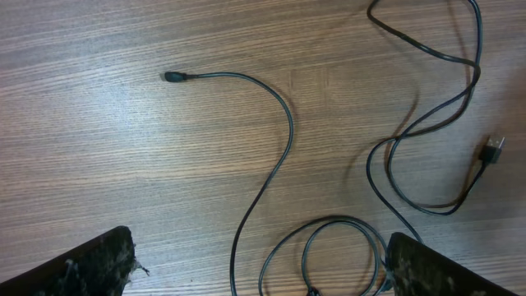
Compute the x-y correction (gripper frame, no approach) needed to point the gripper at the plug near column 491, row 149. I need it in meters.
0.240 meters to the right, then 0.051 meters down.
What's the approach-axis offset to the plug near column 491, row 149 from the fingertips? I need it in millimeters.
Approx. 180 millimeters.
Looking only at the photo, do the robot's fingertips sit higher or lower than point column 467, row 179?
Lower.
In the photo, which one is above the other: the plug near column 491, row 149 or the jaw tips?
The plug near column 491, row 149.
